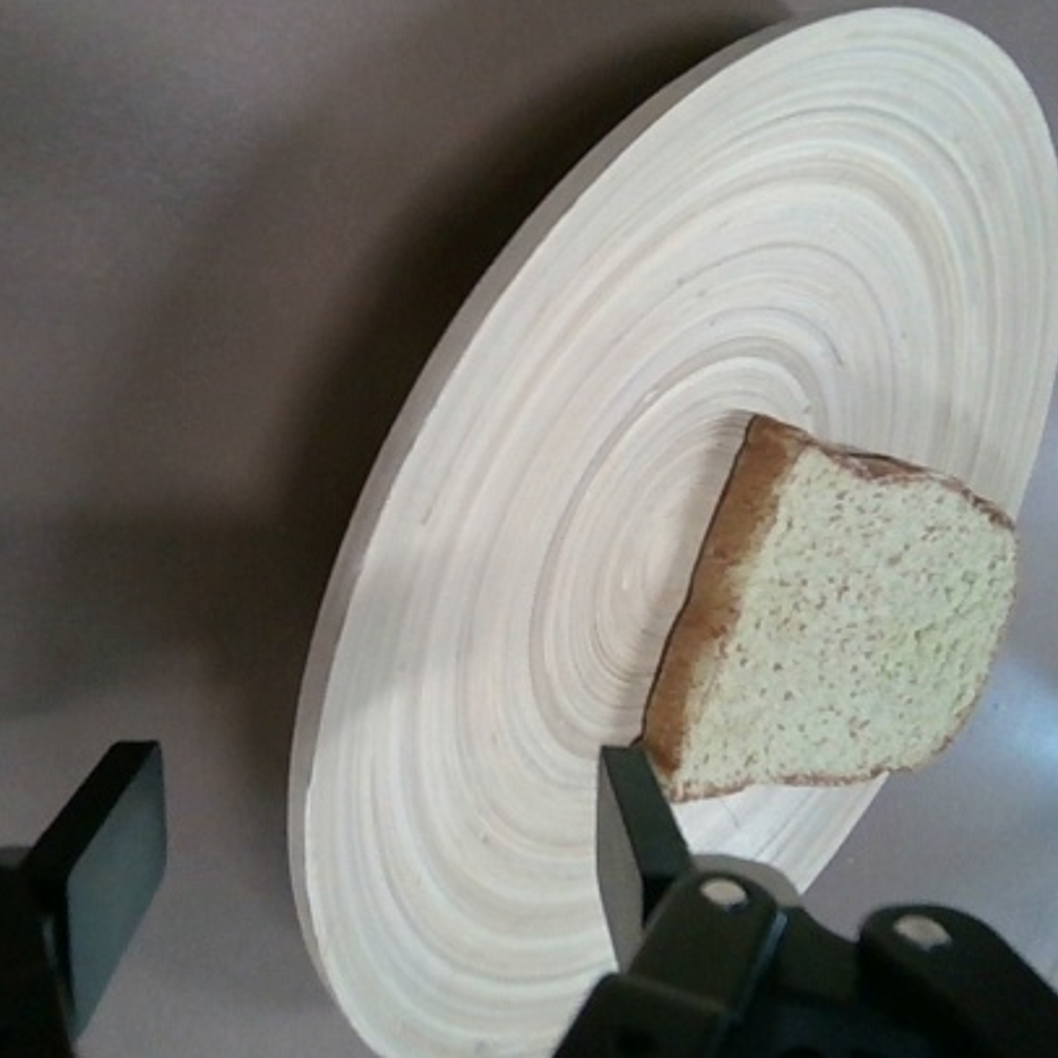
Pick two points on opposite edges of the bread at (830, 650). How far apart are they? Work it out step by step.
Real span ≈ 11.1 cm
Opposite edges: (786, 784), (893, 462)
Span in pixels = sqrt((893 - 786)^2 + (784 - 462)^2) = 339 px
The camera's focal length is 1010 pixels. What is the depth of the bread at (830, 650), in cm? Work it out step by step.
Depth = focal length * real span / span in pixels = 1010 * 11.1 / 339 = 33.1 cm
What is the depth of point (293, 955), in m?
0.270
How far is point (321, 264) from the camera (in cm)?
20.1
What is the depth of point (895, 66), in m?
0.235
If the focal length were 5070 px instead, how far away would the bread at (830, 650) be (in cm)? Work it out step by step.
Depth = focal length * real span / span in pixels = 5070 * 11.1 / 339 = 166.0 cm
